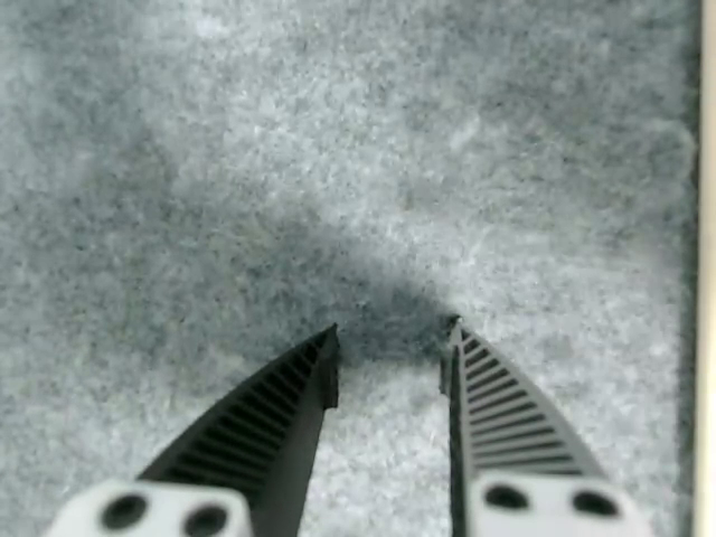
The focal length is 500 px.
In the depth comparison of point [671, 17] and point [62, 380], the closer one is point [671, 17].
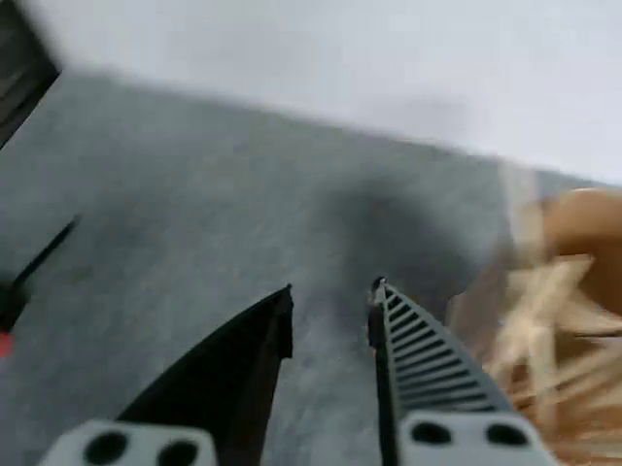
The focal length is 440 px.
In the depth comparison of point [314, 366] and point [462, 214], the closer one is point [314, 366].
